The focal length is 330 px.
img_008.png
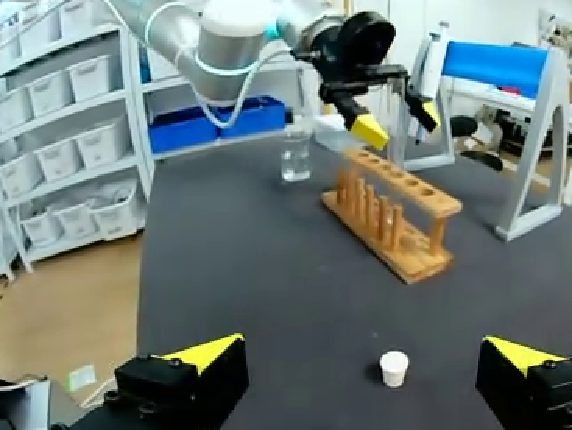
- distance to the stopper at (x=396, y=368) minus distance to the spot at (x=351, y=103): -5.0 inches
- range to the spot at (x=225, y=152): 34.7 inches
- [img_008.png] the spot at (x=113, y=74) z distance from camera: 67.8 inches
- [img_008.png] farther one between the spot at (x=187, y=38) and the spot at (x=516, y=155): The spot at (x=516, y=155)
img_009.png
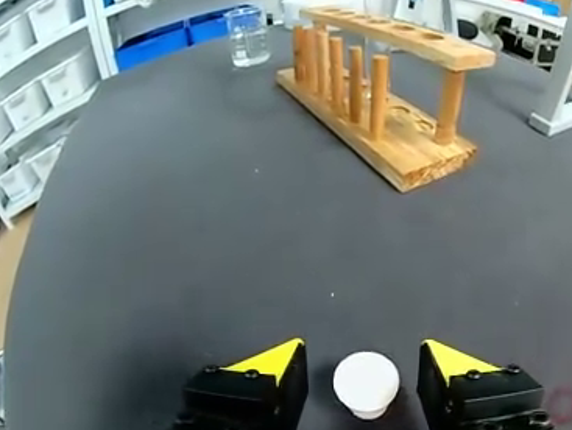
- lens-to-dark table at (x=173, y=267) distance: 7.2 inches
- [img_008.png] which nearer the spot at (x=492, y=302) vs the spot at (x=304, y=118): The spot at (x=492, y=302)
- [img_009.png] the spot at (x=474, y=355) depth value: 4.4 inches
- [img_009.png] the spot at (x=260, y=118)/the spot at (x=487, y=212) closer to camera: The spot at (x=487, y=212)
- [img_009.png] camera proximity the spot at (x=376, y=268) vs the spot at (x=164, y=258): The spot at (x=376, y=268)
